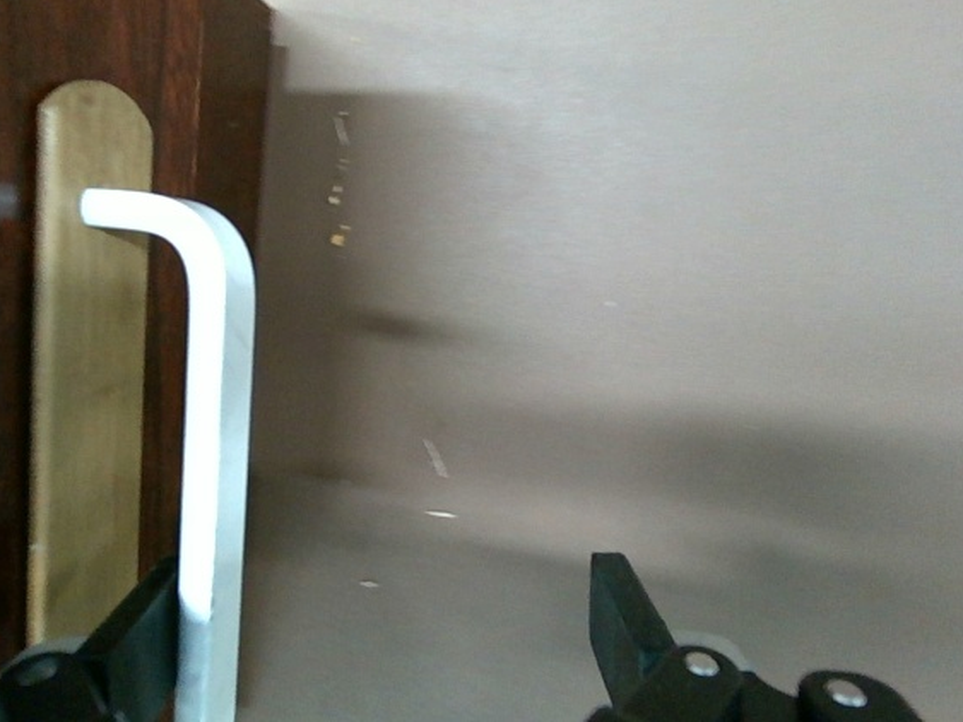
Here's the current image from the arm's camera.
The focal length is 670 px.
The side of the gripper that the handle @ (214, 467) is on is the left.
